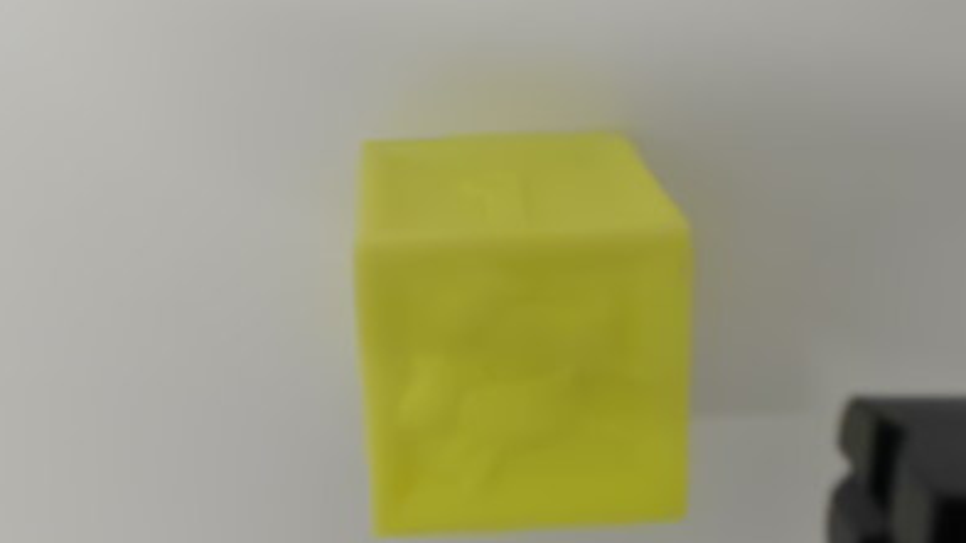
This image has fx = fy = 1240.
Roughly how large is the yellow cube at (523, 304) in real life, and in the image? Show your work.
True size: about 7.2 cm
Edges: (520, 135), (529, 525)
Size in pixels = sqrt((529 - 520)^2 + (525 - 135)^2) = 390 px
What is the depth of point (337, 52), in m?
0.243
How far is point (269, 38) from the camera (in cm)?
24.2
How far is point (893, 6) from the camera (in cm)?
24.0
